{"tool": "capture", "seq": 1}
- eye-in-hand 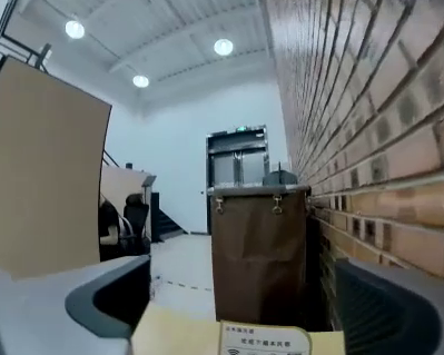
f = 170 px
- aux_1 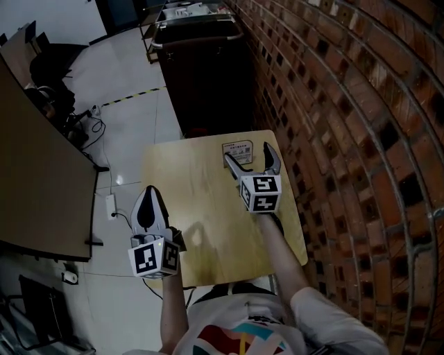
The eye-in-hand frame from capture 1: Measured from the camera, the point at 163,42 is 3.78 m away.
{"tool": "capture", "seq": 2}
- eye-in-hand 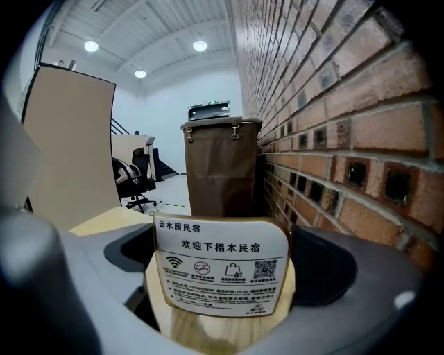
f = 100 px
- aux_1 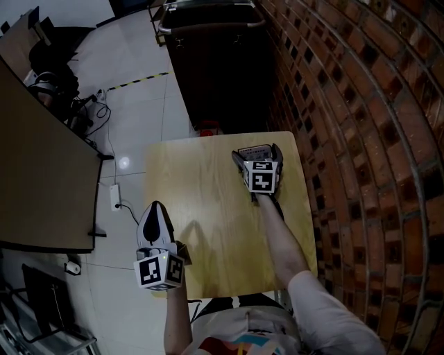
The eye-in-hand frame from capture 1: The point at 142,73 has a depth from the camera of 5.11 m.
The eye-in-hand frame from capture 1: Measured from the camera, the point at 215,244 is 0.65 m away.
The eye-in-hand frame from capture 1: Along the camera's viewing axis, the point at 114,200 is 2.98 m out.
